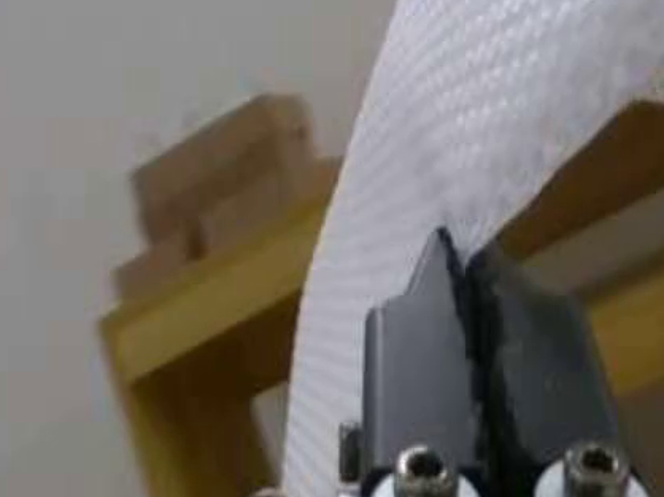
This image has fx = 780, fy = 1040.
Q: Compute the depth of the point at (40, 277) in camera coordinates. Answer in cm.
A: 200.4 centimeters
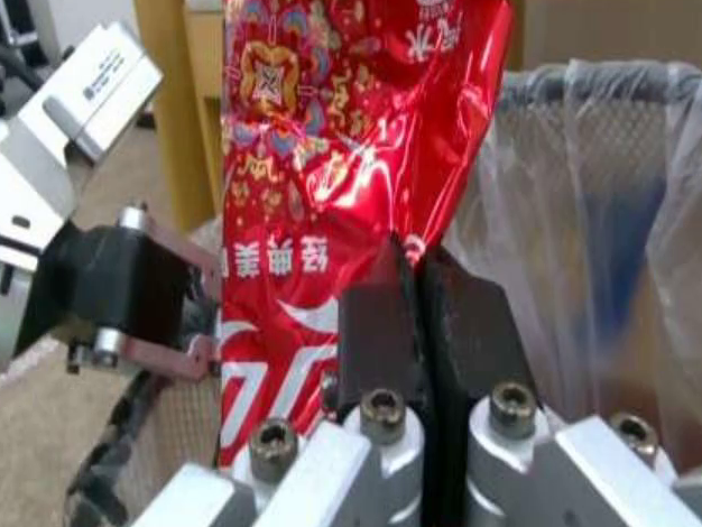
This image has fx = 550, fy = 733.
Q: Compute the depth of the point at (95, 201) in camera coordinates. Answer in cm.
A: 147.3 centimeters
